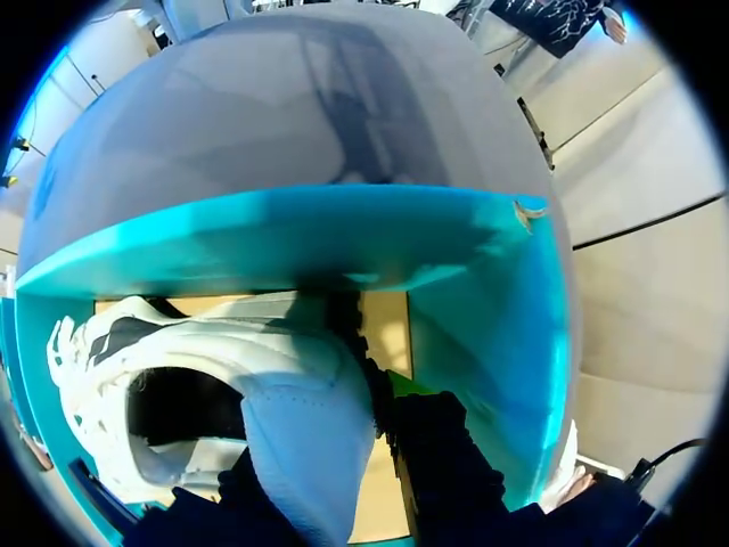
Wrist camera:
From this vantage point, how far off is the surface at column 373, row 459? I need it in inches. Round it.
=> 6
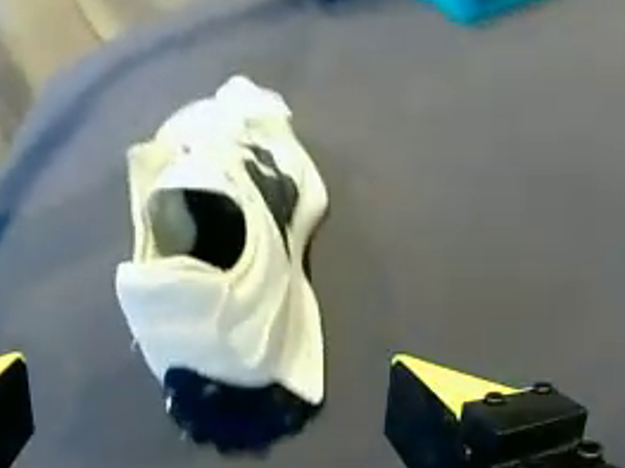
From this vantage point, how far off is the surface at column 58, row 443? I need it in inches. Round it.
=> 11
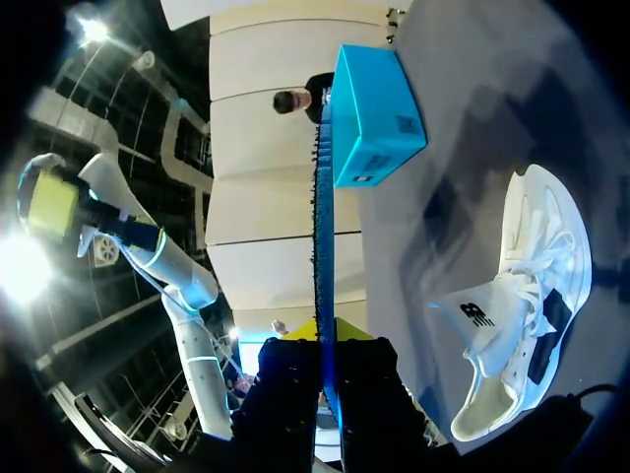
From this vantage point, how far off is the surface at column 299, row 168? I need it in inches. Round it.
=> 71
